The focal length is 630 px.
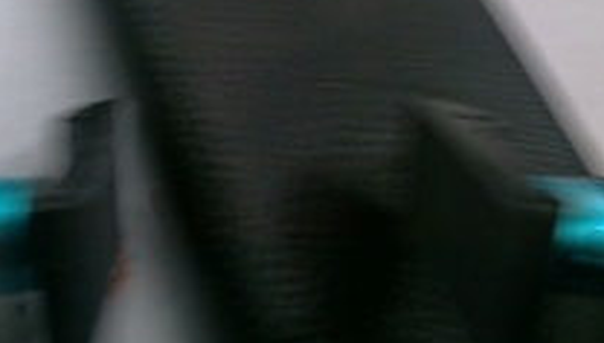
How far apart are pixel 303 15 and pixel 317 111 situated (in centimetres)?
2.4

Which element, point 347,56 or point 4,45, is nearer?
point 4,45

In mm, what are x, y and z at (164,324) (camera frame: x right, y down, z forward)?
(-20, 21, 88)

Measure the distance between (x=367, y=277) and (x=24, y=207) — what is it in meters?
0.055

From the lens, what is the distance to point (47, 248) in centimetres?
6.8

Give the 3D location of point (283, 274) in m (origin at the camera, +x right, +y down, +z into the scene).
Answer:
(-0.003, 0.015, 0.096)

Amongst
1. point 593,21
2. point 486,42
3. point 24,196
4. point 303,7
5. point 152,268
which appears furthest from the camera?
point 593,21

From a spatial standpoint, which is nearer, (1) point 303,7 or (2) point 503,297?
(2) point 503,297

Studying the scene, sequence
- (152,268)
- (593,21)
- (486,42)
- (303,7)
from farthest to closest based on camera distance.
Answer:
(593,21)
(486,42)
(303,7)
(152,268)

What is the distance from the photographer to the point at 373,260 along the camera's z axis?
4.12 inches

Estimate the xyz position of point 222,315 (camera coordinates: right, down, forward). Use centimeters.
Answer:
(-1.2, 2.1, 9.1)

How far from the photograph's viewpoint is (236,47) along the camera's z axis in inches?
4.40

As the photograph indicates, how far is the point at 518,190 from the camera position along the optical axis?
82mm

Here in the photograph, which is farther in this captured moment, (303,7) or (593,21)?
(593,21)

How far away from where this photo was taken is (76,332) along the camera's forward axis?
0.236ft

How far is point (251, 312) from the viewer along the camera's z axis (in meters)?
0.091

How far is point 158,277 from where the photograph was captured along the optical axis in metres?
0.090

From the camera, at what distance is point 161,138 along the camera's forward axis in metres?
0.098

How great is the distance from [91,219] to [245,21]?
0.058 m

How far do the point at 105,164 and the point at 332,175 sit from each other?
0.044m

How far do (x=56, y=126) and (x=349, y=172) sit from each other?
52 mm

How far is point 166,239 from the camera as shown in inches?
3.70

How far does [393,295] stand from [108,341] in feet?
0.150
